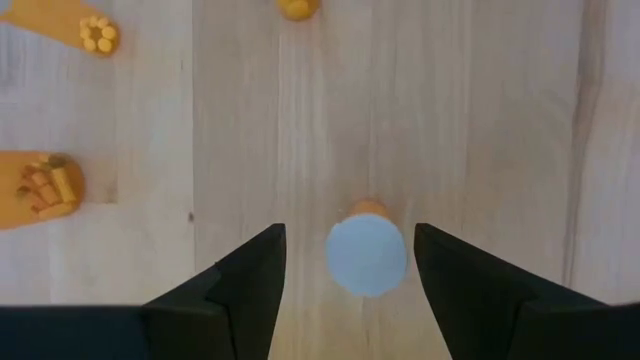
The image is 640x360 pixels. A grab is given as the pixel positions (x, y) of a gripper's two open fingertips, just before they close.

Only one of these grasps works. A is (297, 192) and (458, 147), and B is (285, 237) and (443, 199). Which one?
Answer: B

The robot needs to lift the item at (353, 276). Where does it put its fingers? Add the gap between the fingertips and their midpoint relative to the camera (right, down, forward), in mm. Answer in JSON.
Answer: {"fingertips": [[308, 230], [424, 238]], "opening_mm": 47, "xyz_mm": [17, 21, 132]}

